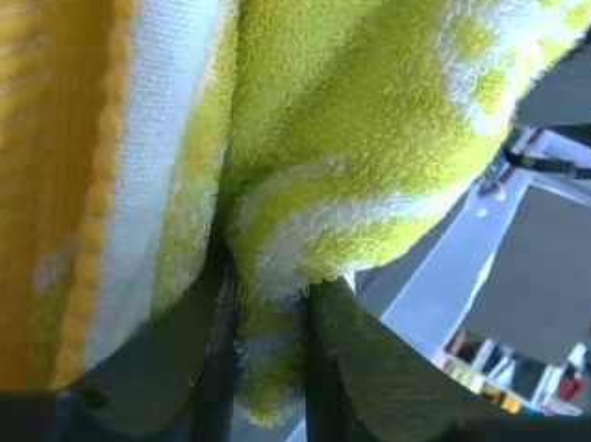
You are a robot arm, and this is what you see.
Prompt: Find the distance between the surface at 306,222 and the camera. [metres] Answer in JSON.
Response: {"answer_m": 0.12}

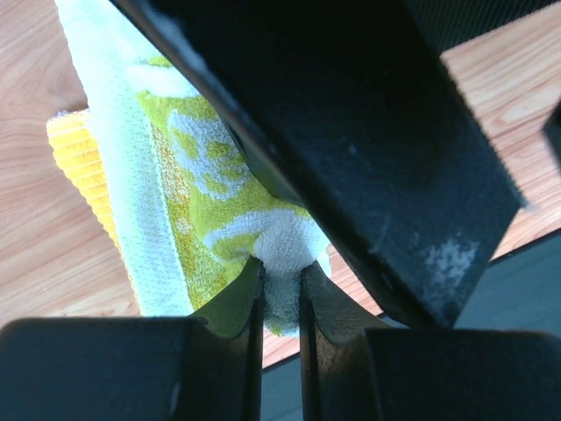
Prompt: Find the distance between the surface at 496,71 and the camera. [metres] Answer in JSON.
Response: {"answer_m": 0.14}

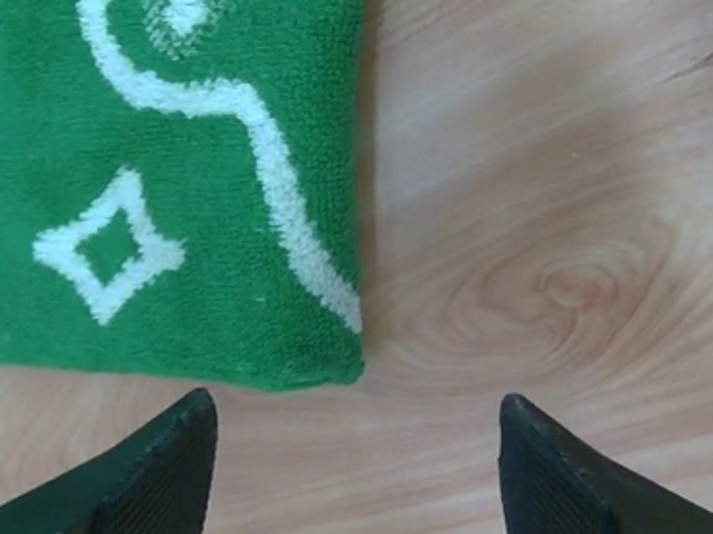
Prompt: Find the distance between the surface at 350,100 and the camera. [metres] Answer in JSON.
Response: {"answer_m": 0.16}

